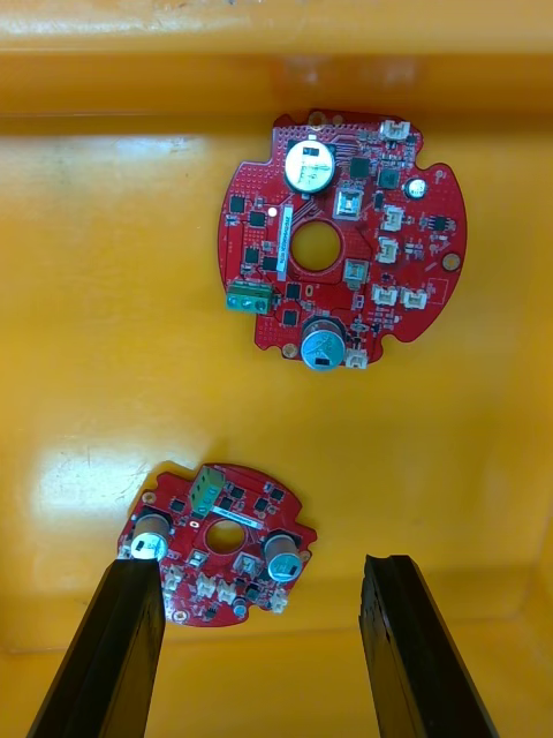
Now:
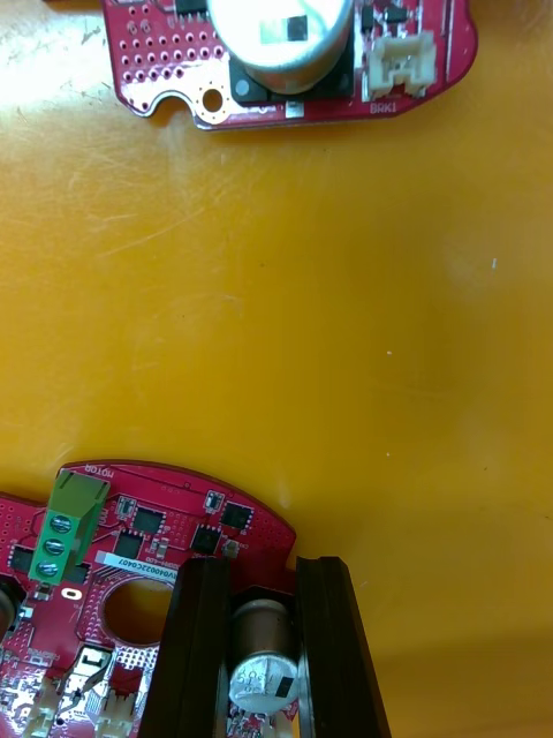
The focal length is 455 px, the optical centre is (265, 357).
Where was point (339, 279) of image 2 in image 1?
[325, 409]
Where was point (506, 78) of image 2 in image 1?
[397, 347]
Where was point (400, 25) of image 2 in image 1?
[358, 343]
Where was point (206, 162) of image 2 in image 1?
[280, 362]
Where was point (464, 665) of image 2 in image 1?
[360, 589]
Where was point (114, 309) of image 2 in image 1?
[229, 410]
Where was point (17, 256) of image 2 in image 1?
[194, 386]
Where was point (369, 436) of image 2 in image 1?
[328, 473]
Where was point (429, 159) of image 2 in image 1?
[366, 370]
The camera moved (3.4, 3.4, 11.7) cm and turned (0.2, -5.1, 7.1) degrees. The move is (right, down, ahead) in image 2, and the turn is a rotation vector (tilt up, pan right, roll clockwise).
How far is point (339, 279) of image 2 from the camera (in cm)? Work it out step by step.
Same point in image 1: (325, 409)
Lens distortion: small
Without the rotation = (325, 409) rotated by (-0.2, 5.1, -7.1) degrees = (373, 401)
Disparity in y = 401 - 279 = 122 px
Pixels from centre = 401 - 357 = 44 px
Depth = (focal length * move down - pixels from centre * move ahead) / disparity = (455 * 3.4 - 44 * 11.7) / 122 = (1547 - 514.8) / 122 = 1032.2 / 122 = 8.5 cm
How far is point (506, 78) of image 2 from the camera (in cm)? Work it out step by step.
Same point in image 1: (397, 347)
Lens distortion: small
Without the rotation = (397, 347) rotated by (-0.2, 5.1, -7.1) degrees = (440, 329)
Disparity in y = 329 - 78 = 251 px
Pixels from centre = 329 - 357 = -28 px
Depth = (focal length * move down - pixels from centre * move ahead) / disparity = (455 * 3.4 - (-28) * 11.7) / 251 = (1547 - (-327.6)) / 251 = 1874.6 / 251 = 7.5 cm
